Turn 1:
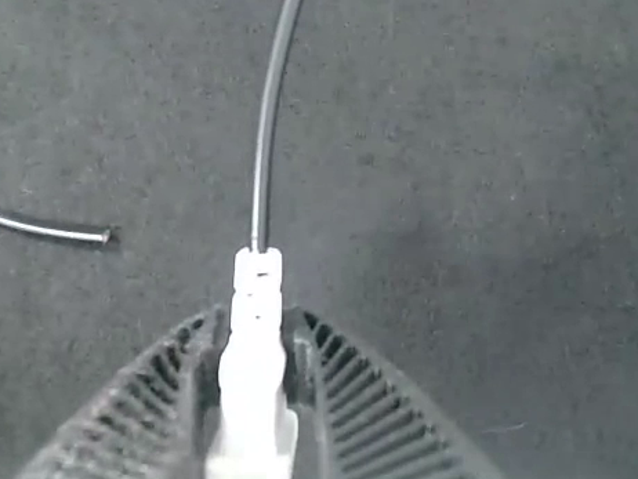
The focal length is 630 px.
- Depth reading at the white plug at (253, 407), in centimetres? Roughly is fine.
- 11 cm
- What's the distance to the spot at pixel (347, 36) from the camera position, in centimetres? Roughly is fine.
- 20 cm
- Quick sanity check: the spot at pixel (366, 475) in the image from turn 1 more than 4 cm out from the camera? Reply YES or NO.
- YES
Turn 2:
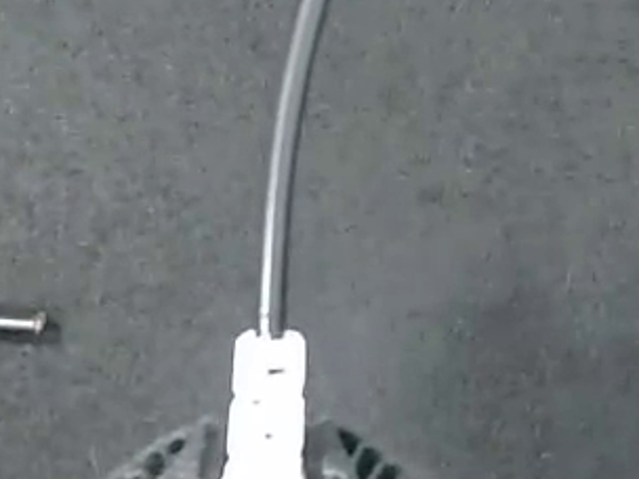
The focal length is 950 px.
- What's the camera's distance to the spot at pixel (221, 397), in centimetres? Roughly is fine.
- 18 cm
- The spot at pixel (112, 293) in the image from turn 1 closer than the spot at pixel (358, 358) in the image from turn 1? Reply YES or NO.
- NO
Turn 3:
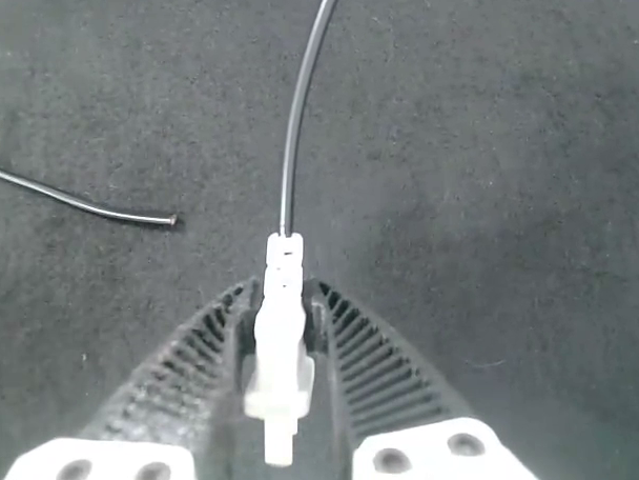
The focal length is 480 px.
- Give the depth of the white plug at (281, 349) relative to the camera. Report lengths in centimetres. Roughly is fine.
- 12 cm
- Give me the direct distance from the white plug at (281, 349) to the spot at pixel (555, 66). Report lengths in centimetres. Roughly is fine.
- 16 cm
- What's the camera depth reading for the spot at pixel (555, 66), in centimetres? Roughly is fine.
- 19 cm
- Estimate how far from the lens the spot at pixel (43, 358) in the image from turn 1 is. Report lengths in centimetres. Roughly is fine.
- 18 cm
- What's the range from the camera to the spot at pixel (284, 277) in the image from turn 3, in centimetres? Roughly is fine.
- 12 cm
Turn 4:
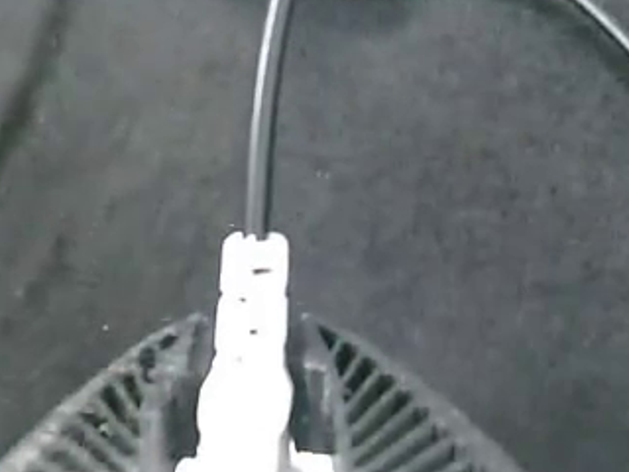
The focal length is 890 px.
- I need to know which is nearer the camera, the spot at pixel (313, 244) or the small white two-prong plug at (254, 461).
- the small white two-prong plug at (254, 461)
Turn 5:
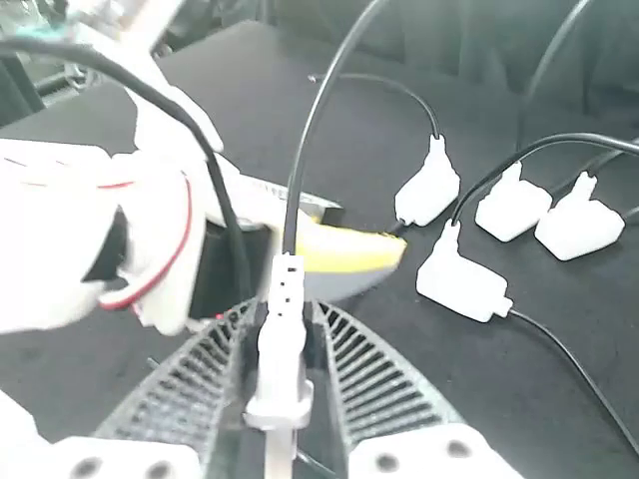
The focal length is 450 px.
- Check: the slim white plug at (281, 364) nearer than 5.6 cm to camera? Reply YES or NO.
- NO
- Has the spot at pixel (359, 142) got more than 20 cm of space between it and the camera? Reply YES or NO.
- YES
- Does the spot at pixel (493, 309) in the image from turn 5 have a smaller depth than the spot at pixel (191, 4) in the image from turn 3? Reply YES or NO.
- NO
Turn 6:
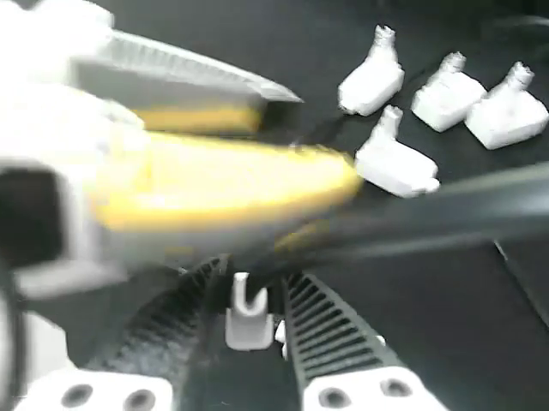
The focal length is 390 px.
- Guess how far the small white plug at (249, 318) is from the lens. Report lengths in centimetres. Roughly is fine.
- 11 cm
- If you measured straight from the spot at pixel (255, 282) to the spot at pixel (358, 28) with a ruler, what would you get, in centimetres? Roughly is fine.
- 33 cm
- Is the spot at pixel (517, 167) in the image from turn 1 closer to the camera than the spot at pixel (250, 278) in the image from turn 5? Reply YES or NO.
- NO
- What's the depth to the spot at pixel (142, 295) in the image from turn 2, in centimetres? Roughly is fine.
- 19 cm
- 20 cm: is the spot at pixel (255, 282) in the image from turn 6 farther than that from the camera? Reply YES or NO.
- NO
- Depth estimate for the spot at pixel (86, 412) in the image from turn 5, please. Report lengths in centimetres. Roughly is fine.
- 26 cm
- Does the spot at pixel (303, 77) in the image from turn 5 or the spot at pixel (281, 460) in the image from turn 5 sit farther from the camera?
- the spot at pixel (303, 77) in the image from turn 5
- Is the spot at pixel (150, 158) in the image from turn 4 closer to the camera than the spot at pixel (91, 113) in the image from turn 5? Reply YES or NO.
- YES
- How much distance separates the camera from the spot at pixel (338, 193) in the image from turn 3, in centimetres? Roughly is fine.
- 18 cm
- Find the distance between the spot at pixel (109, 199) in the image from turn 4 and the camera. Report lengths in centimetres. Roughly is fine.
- 20 cm
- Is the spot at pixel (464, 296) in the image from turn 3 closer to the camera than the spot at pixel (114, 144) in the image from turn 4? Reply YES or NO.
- YES
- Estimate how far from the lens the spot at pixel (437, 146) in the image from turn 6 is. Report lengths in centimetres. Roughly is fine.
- 28 cm
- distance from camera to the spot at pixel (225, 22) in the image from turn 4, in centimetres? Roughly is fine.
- 21 cm
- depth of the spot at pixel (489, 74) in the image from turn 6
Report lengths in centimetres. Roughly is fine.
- 32 cm
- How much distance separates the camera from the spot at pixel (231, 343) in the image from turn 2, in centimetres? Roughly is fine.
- 19 cm
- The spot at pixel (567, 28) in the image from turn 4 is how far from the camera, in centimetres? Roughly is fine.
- 19 cm
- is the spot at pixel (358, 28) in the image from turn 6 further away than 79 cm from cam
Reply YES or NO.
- NO
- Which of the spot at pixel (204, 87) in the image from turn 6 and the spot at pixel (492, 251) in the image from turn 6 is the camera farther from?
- the spot at pixel (492, 251) in the image from turn 6
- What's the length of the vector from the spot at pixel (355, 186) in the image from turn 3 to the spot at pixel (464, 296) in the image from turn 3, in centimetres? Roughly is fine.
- 6 cm
